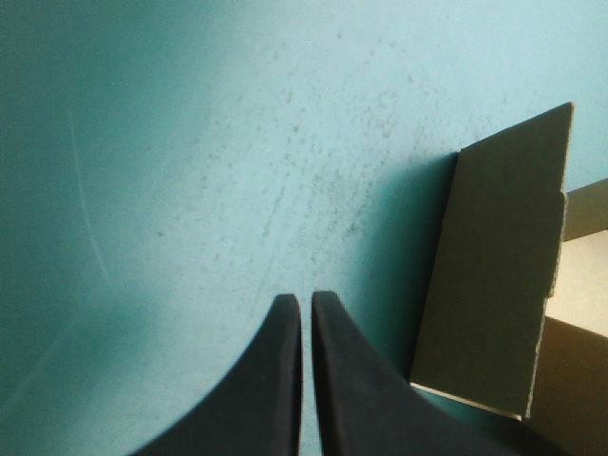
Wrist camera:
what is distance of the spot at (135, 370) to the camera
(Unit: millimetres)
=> About 253 millimetres.
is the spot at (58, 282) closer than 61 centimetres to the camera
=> Yes.
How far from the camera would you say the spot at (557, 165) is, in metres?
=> About 0.270 metres.
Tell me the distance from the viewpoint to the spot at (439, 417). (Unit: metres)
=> About 0.066 metres.
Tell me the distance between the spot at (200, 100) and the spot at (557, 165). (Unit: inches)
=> About 8.5 inches.
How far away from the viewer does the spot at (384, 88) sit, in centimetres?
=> About 36.0 centimetres.
